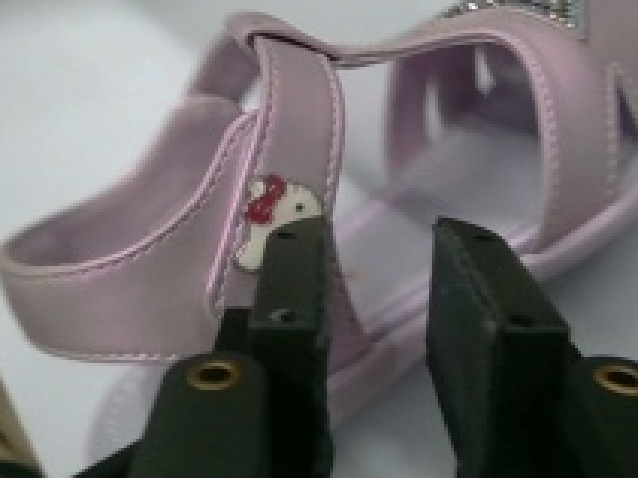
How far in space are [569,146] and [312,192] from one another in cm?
4.5

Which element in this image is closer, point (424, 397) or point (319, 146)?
point (319, 146)

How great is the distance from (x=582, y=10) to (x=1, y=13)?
27.7 centimetres

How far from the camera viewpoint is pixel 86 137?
0.23 metres

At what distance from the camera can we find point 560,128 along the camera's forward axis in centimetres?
10.9

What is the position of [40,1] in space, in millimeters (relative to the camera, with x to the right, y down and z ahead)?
(-131, -112, 303)

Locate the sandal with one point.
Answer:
(128, 267)

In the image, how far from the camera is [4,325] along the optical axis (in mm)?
193

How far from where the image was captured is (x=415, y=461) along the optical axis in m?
0.14

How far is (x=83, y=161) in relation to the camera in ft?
0.75

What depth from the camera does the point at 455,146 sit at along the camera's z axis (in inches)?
7.17

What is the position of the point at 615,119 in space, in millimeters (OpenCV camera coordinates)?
(51, -21, 113)

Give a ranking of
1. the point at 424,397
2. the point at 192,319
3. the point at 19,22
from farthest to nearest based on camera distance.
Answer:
the point at 19,22
the point at 424,397
the point at 192,319

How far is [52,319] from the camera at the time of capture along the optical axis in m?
0.10

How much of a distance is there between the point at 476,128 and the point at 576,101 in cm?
7.4

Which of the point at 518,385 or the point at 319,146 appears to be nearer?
the point at 518,385

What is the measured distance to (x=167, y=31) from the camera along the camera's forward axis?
26.2 centimetres

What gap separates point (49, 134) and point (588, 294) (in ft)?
0.63
